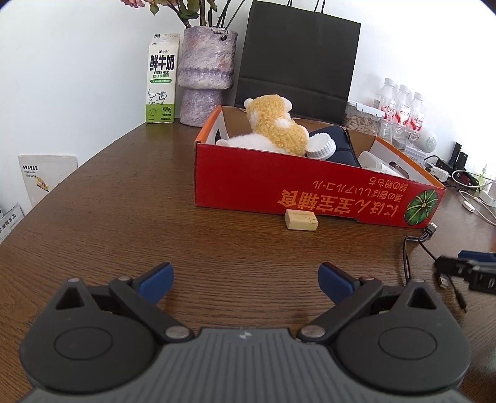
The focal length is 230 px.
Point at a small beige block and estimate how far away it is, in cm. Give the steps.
Pixel: (301, 219)
Endpoints: (284, 219), (318, 222)
Span in pixels = √((318 - 284)² + (222 - 219)²) = 34 px
True span ≈ 3.5 cm
Distance from the camera = focal length · true span / span in pixels = 230 · 3.5 / 34 = 23.7 cm
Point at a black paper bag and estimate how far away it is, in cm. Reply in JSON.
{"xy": [297, 59], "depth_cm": 42.5}
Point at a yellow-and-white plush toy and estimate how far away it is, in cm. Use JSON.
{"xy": [279, 130], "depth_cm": 26.1}
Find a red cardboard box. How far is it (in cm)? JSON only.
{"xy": [279, 185], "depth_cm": 22.7}
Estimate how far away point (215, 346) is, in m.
0.053
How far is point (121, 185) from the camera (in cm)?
26.4
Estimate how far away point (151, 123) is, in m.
0.518
